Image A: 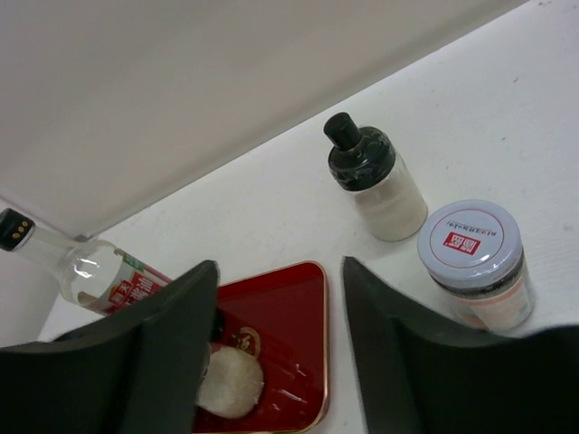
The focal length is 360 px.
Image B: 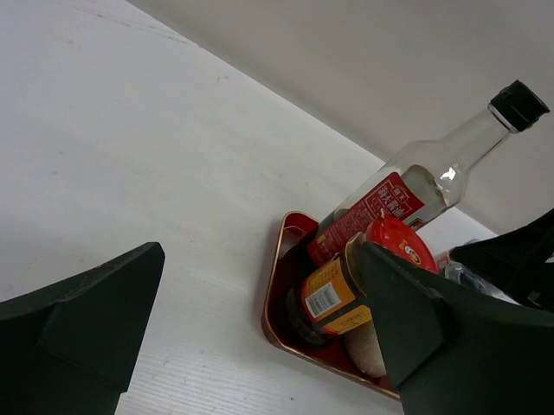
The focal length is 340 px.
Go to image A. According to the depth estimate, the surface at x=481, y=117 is 0.40m from the camera.
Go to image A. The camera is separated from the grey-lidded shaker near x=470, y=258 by 0.22m.
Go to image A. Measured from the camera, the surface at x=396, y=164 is 0.31m away.
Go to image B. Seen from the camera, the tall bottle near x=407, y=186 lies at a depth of 0.27m.
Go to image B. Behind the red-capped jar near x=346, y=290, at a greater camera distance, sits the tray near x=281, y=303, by 0.06m.
